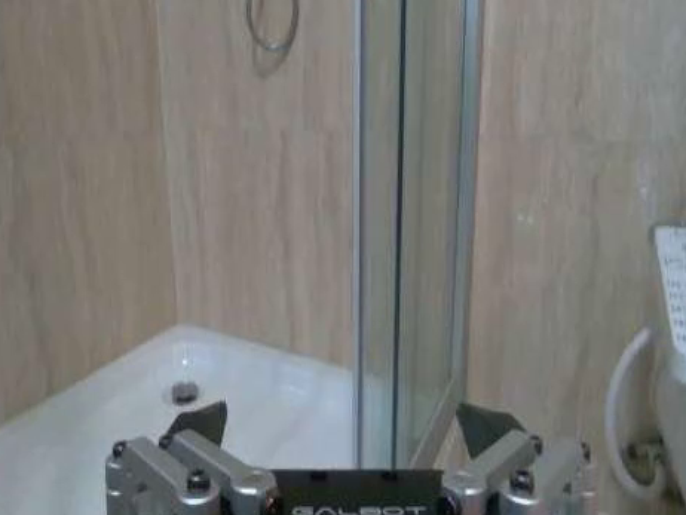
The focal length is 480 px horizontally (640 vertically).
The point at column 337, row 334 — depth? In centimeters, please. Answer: ~121.8 cm
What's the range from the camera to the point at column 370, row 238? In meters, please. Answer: ~0.691 m
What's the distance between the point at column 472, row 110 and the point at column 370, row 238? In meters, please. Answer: ~0.438 m
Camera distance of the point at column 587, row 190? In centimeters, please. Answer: ~94.8 cm
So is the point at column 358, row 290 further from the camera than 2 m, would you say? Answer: no
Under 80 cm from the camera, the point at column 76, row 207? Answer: no
